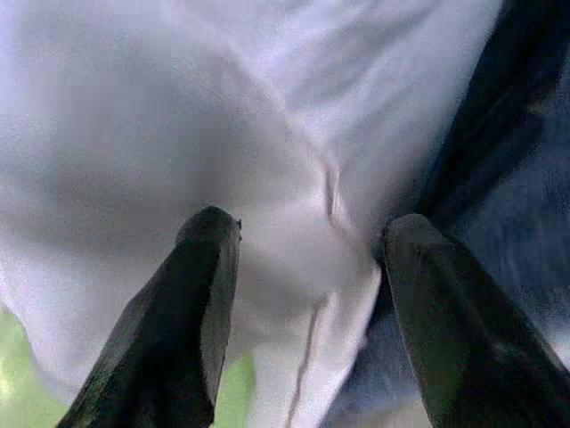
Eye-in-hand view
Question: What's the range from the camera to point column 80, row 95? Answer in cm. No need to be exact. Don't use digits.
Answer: eight centimetres

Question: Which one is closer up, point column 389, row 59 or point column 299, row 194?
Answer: point column 299, row 194

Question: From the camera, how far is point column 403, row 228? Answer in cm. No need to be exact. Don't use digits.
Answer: nine centimetres

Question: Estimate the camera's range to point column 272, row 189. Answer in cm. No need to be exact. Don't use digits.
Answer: eleven centimetres

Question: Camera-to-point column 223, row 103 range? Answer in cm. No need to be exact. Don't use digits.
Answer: nine centimetres

